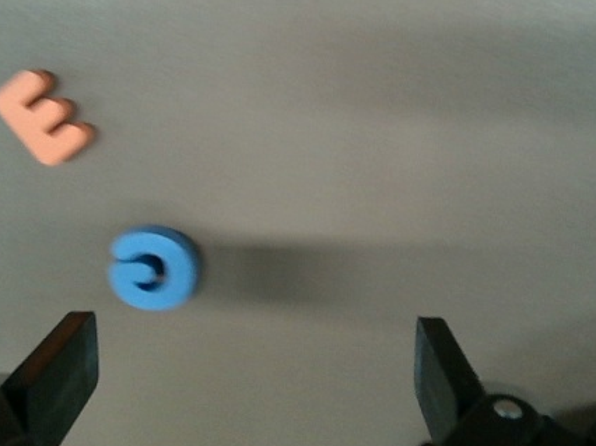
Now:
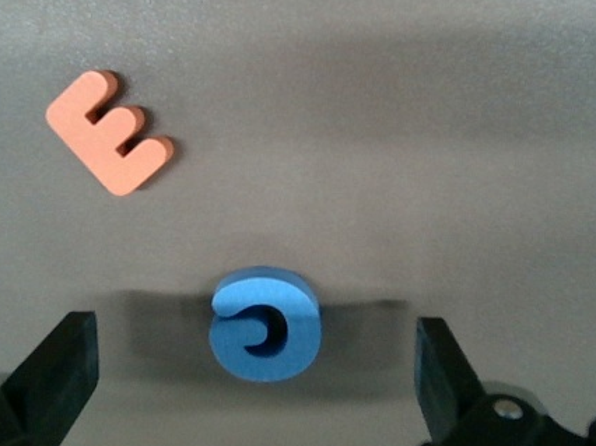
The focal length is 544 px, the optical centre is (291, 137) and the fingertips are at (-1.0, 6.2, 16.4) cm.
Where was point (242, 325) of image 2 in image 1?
[133, 266]
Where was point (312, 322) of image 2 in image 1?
[188, 269]
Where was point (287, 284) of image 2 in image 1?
[170, 240]
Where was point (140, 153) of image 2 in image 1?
[66, 135]
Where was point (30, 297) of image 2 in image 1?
out of view
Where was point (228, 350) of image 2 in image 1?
[123, 284]
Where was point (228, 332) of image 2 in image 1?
[122, 271]
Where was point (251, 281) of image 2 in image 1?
[143, 236]
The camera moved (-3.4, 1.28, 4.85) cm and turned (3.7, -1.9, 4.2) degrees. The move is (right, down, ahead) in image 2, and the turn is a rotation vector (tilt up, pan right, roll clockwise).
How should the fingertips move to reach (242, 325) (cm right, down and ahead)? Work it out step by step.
Match in image 1: (133, 266)
Lens distortion: small
With the camera's turn undone = (133, 266) rotated by (-3.7, 1.9, -4.2) degrees = (161, 313)
Shift in x = 161 - 242 = -81 px
Pixels from centre = 161 - 291 = -130 px
Depth = (focal length * move right - pixels from centre * move ahead) / shift = (544 * (-3.4) - (-130) * 4.85) / (-81) = (-1849.6 - (-630.5)) / (-81) = -1219.1 / (-81) = 15.1 cm
Right of the camera = (x - centre x) * depth / focal length = (242 - 291) * 15.1 / 544 = -1.4 cm
Down from the camera = (y - centre y) * depth / focal length = (325 - 137) * 15.1 / 544 = 5.2 cm
From the fingertips = (right, down, depth) - fingertips = (-1.4, 5.2, 15.1) - (-1.0, 6.2, 16.4) = (-0.4, -1.0, -1.3) cm
Between the fingers? maybe
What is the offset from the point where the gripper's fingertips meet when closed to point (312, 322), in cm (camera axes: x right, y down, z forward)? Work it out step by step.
Match in image 1: (188, 269)
Lens distortion: small
With the camera's turn undone = (188, 269) rotated by (-3.7, 1.9, -4.2) degrees = (216, 313)
Shift in x = 216 - 312 = -96 px
Pixels from centre = 216 - 291 = -75 px
Depth = (focal length * move right - pixels from centre * move ahead) / shift = (544 * (-3.4) - (-75) * 4.85) / (-96) = (-1849.6 - (-363.75)) / (-96) = -1485.85 / (-96) = 15.5 cm
Right of the camera = (x - centre x) * depth / focal length = (312 - 291) * 15.5 / 544 = 0.6 cm
Down from the camera = (y - centre y) * depth / focal length = (322 - 137) * 15.5 / 544 = 5.3 cm
From the fingertips = (right, down, depth) - fingertips = (0.6, 5.3, 15.5) - (-1.0, 6.2, 16.4) = (1.6, -0.9, -0.9) cm
Between the fingers? yes
